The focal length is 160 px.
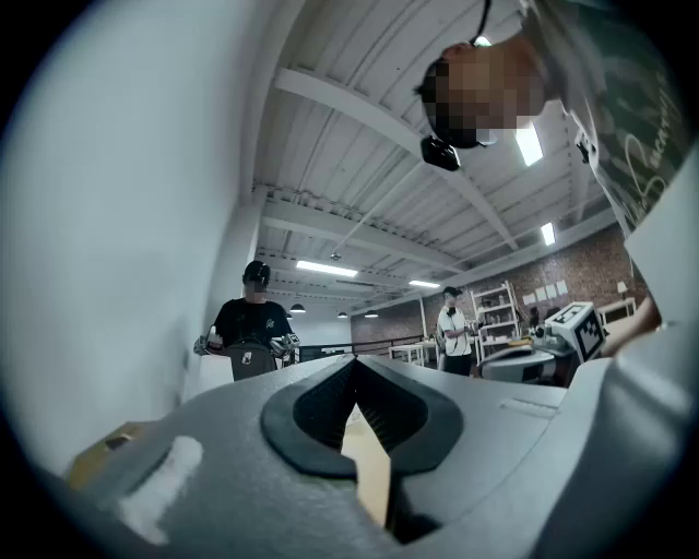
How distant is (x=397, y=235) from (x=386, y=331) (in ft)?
10.13

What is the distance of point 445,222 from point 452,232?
0.42 meters

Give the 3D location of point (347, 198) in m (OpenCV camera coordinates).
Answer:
(-0.047, -1.110, 2.166)

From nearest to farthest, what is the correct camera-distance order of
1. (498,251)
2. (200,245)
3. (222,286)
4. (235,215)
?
(200,245) < (222,286) < (235,215) < (498,251)

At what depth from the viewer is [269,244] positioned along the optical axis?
3121 mm

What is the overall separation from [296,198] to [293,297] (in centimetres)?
354.6

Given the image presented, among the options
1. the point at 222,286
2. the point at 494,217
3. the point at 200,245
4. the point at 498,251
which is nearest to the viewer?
the point at 200,245

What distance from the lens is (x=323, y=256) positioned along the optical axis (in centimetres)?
366.9

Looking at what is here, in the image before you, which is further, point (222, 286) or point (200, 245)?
point (222, 286)

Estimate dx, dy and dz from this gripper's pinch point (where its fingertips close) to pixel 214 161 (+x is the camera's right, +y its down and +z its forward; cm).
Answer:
(-80.5, -73.6, 56.5)

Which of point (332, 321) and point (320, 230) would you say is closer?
point (320, 230)

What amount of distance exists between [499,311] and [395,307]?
2.89 metres

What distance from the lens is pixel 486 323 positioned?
347.5 centimetres

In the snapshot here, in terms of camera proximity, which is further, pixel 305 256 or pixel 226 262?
pixel 305 256

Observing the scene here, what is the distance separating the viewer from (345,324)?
509.4cm

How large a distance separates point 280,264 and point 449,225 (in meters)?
3.71

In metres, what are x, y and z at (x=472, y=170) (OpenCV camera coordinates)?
(1.562, -1.380, 1.621)

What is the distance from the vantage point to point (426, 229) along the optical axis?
2896 millimetres

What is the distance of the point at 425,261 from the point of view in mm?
3335

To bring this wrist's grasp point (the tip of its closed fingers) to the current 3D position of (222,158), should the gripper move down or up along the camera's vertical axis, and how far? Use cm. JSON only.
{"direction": "up", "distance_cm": 82.1}

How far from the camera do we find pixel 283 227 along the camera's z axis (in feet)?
7.00

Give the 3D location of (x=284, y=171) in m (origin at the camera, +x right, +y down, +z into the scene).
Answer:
(-0.792, -1.258, 1.685)

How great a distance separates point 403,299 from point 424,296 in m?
0.70

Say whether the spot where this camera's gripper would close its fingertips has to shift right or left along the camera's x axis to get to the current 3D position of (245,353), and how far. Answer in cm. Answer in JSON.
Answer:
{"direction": "left", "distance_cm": 54.4}

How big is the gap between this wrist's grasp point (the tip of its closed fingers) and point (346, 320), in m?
5.23

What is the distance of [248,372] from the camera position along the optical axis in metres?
0.66

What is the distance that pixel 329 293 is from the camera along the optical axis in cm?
484.5
